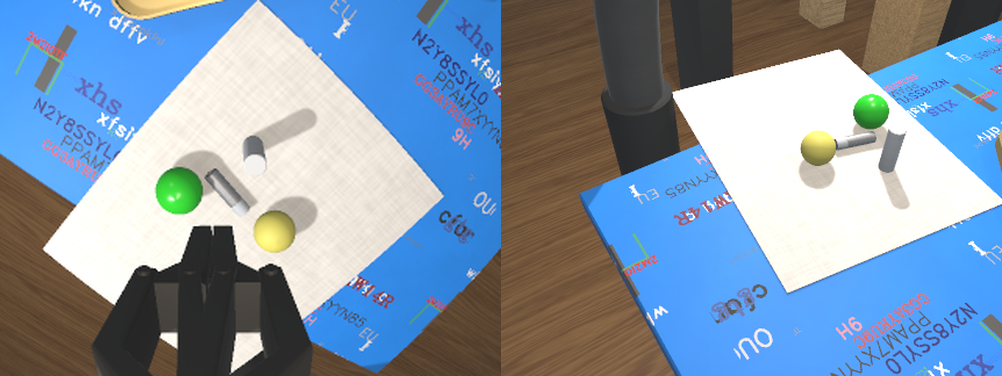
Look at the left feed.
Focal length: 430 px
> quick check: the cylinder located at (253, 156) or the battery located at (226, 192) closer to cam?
cylinder
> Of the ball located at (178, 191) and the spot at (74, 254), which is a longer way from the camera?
spot at (74, 254)
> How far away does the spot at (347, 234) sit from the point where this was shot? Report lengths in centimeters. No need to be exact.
42
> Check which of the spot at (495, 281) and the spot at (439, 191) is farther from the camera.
spot at (495, 281)
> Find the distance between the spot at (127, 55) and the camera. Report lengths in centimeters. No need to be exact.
36
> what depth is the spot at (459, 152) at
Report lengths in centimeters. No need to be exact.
40
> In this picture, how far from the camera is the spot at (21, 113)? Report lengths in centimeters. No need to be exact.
37
